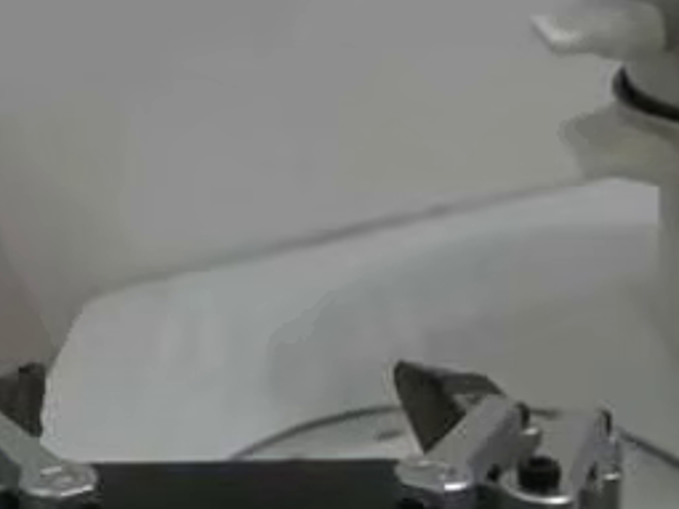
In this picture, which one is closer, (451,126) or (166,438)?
(166,438)

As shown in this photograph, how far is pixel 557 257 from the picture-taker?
0.659m

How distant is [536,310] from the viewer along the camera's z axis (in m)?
0.592

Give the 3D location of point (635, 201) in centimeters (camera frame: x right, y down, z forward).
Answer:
(22.4, -4.4, 72.9)

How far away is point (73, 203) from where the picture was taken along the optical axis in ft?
2.500

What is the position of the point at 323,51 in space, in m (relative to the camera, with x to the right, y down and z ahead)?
(-0.014, -0.169, 0.730)

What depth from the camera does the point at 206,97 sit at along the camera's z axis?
0.737 metres

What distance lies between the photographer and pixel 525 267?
25.76 inches

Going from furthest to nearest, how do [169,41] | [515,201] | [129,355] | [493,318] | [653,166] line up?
1. [515,201]
2. [169,41]
3. [129,355]
4. [493,318]
5. [653,166]

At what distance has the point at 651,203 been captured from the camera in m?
0.716

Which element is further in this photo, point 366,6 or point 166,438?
point 366,6

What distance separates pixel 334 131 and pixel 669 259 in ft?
1.110

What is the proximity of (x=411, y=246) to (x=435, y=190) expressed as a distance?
7.1 cm

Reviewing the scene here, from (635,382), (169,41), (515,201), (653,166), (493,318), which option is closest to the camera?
(653,166)

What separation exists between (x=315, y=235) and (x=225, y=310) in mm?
137

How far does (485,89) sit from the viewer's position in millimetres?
750

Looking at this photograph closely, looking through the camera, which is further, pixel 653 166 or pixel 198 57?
pixel 198 57

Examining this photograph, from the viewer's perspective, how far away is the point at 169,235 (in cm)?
77.9

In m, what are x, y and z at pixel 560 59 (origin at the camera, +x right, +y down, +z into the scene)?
(0.177, -0.160, 0.746)

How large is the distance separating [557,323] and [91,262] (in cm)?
41.5

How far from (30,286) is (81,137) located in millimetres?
153

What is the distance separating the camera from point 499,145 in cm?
76.8

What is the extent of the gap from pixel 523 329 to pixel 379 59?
274 millimetres
